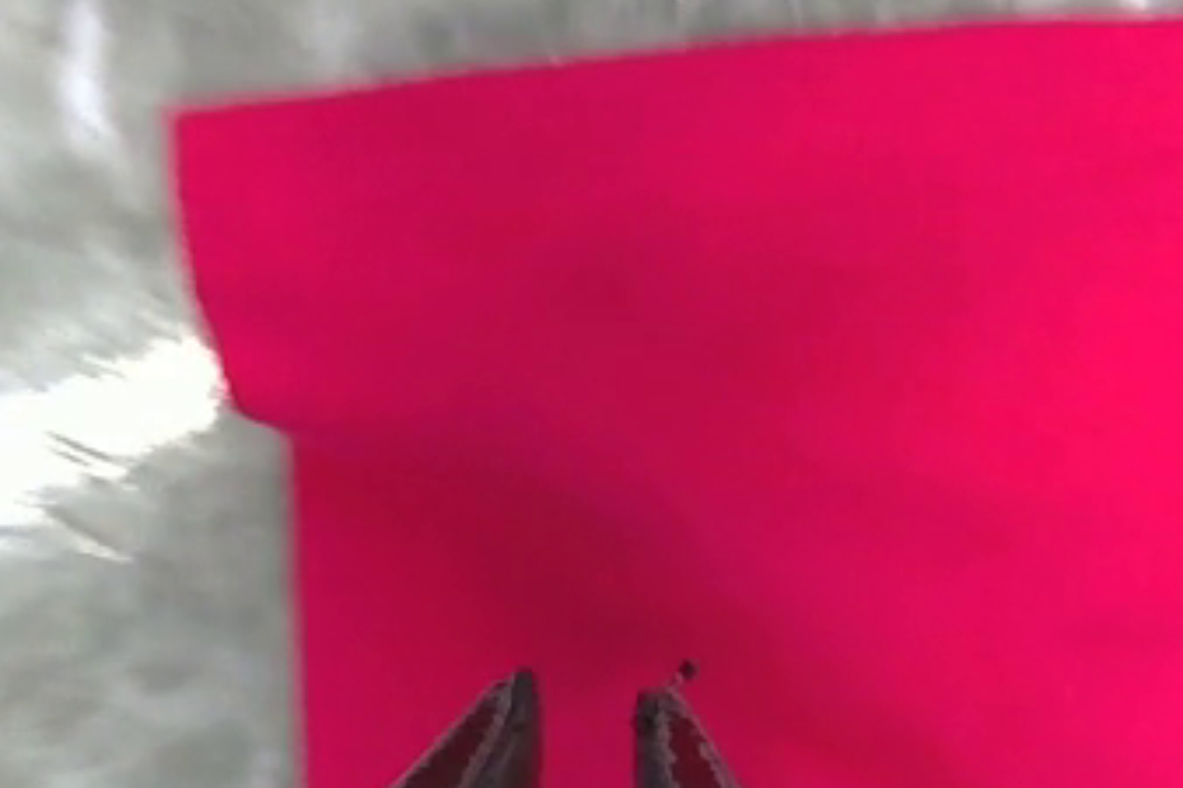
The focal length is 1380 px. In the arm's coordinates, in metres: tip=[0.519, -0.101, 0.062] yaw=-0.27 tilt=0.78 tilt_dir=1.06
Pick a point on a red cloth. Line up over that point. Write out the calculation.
Red cloth: pixel (967, 386)
Where the gripper would land: (523, 637)
Gap right in the picture ≈ 0.064 m
Gap up in the picture ≈ 0.035 m
Picture right, in the arm's axes = (cos(yaw), sin(yaw)) = (cos(-0.27), sin(-0.27)) = (0.964, -0.267)
Picture up, in the arm's axes = (-sin(yaw), cos(yaw)) = (0.267, 0.964)
Move = gap right × picture right + gap up × picture up = 0.064 × (0.964, -0.267) + 0.035 × (0.267, 0.964) = (0.071, 0.017) m
New position = tip + move = (0.519, -0.101) + (0.071, 0.017) = (0.590, -0.084) m
Distance to move = √(0.071² + 0.017²) = 0.073 m
Lined up to begin with (within 0.02 m)? 0.073 ≥ 0.02, so no
